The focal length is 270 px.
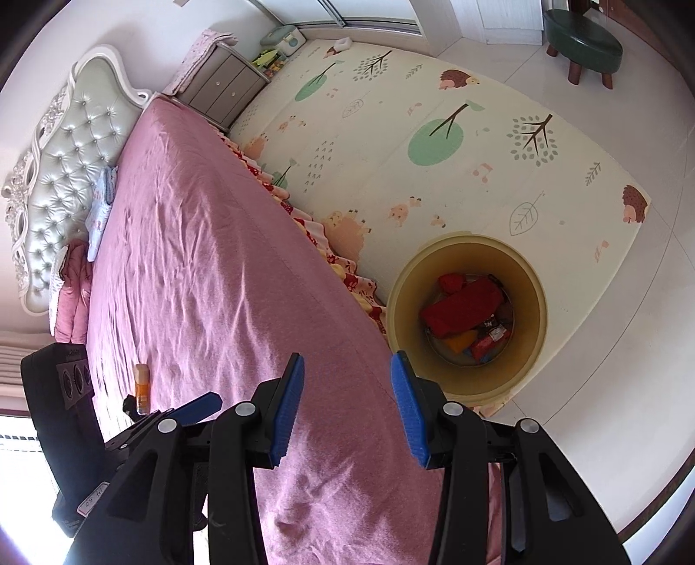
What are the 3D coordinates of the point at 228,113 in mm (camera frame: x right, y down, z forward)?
(-717, -1086, 1241)

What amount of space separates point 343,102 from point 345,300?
0.949m

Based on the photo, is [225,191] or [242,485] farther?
[225,191]

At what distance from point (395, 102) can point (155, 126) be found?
0.963 metres

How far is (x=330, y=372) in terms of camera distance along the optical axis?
0.875 ft

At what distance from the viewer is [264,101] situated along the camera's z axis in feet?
3.933

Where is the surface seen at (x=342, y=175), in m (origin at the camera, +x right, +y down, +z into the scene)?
(-0.011, -0.409, 0.873)

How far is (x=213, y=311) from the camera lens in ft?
1.055

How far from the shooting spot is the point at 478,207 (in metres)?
0.654

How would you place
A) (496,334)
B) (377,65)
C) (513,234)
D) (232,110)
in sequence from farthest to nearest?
(232,110) > (377,65) > (513,234) > (496,334)

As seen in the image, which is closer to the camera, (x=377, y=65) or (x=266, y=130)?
(x=377, y=65)

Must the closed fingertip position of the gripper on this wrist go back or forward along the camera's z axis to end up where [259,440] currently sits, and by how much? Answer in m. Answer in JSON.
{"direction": "back", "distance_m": 0.059}

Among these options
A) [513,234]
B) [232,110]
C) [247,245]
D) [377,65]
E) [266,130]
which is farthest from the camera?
[232,110]

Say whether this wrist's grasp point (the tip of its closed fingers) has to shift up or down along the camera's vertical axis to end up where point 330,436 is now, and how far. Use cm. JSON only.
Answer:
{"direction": "down", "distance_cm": 9.7}

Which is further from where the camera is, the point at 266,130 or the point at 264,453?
the point at 266,130

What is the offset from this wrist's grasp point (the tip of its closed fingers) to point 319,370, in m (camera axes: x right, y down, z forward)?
(-0.028, 0.044, 0.134)

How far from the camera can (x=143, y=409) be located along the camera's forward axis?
41.8 cm

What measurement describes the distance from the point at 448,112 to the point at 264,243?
777 millimetres

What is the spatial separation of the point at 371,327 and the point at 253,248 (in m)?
0.218

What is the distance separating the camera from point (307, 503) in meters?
0.215

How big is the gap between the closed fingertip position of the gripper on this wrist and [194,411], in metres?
0.153

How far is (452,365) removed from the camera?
0.609 metres

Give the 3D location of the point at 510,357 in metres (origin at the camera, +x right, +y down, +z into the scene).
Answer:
(0.345, 0.138, 0.471)

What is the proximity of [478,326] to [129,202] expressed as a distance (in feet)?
3.837

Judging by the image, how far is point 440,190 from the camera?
0.710 meters

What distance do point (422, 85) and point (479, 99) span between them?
235 mm

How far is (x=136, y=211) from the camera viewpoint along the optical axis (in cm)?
58.6
